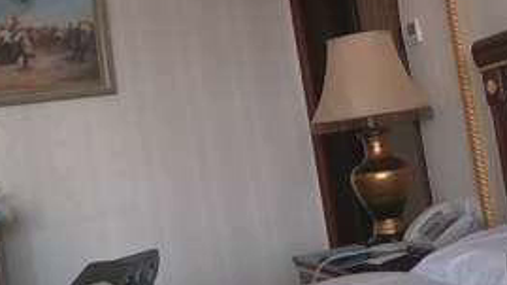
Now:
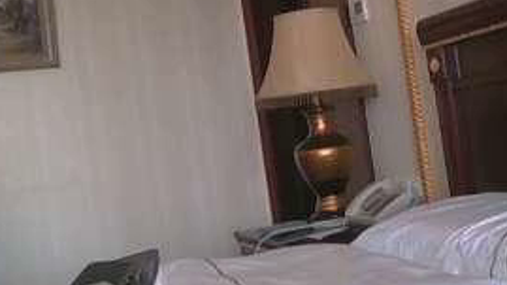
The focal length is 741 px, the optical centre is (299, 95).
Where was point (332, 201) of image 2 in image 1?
[390, 224]
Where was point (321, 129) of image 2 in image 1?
[377, 152]
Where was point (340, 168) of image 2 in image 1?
[397, 192]
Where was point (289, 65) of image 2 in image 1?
[343, 89]
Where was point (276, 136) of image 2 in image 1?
[331, 161]
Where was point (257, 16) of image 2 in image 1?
[310, 39]
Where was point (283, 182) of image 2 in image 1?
[340, 207]
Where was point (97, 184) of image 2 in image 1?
[155, 208]
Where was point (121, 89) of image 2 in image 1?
[177, 114]
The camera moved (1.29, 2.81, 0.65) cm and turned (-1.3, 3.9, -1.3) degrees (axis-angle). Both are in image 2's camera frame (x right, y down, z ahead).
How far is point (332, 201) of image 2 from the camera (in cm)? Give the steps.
In image 1: (390, 224)
Lens distortion: small
Without the rotation = (390, 224) rotated by (1.3, -3.9, 1.3) degrees = (336, 207)
Disparity in y = 207 - 201 = 6 px, too small to triangulate
Estimated depth: about 258.1 cm
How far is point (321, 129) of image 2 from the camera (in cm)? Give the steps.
In image 1: (377, 152)
Lens distortion: small
Without the rotation = (377, 152) rotated by (1.3, -3.9, 1.3) degrees = (325, 136)
Disparity in y = 136 - 129 = 7 px, too small to triangulate
Estimated depth: about 258.6 cm
